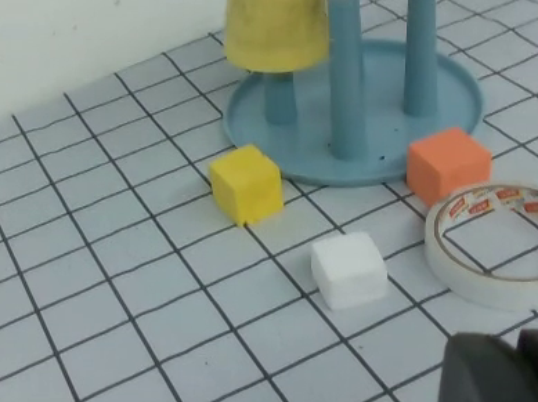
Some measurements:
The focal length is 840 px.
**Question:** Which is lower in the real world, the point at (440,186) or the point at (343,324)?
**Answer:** point at (343,324)

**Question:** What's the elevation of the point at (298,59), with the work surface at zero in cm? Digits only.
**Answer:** 7.4

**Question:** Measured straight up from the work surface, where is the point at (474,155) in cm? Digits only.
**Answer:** 3.5

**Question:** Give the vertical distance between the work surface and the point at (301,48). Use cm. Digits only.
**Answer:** 8.1

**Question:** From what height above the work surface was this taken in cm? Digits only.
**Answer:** 36.4

